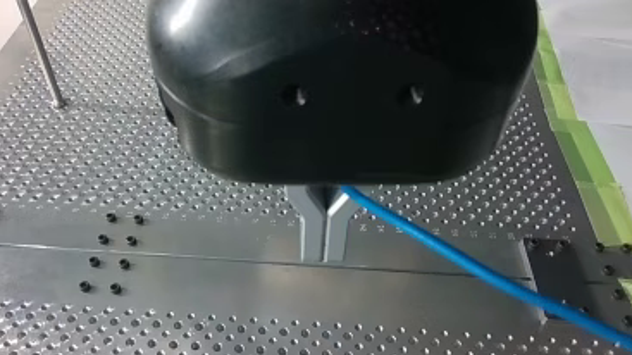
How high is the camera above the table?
roughly 44.0 cm
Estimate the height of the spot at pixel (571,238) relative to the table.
roughly 0.0 cm
